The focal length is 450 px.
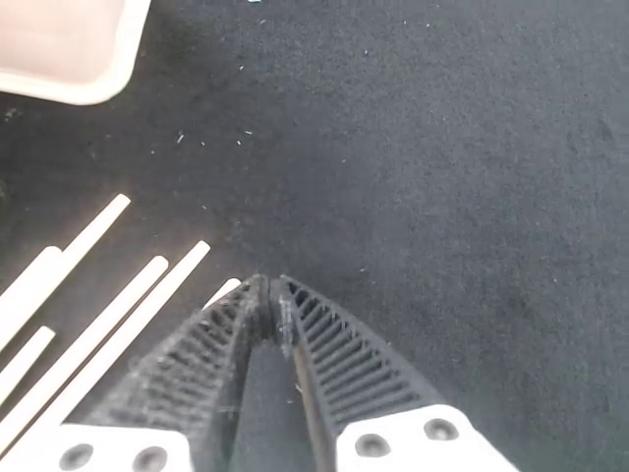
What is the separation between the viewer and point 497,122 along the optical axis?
7.80 inches

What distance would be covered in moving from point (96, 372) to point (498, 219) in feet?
0.521

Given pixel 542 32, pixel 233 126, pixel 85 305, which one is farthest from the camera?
pixel 542 32

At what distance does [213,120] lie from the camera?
17.7cm

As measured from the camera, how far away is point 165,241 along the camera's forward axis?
160 mm

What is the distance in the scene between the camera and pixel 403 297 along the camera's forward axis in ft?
0.549

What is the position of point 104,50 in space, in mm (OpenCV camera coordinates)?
(-79, -70, 175)

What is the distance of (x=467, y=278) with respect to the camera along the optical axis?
0.569 feet

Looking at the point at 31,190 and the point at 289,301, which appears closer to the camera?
the point at 289,301

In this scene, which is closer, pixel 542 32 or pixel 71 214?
pixel 71 214

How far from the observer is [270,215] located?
0.169 m

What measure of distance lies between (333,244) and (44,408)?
0.354 feet

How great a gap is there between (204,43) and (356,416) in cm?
16.2

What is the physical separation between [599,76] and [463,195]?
101 mm

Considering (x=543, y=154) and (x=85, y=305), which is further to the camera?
(x=543, y=154)

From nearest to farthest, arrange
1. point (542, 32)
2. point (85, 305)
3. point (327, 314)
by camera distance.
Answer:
point (327, 314), point (85, 305), point (542, 32)

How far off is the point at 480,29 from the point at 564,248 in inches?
4.30

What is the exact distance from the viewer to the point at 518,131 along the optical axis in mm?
198

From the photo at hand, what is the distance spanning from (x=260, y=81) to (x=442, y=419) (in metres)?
0.150

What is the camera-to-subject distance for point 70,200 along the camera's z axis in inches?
6.25

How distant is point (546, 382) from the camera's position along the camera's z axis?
0.544 ft

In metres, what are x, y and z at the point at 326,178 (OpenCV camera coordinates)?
(0.007, -0.020, 0.177)

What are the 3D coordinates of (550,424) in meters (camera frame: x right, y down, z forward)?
(0.087, 0.070, 0.161)
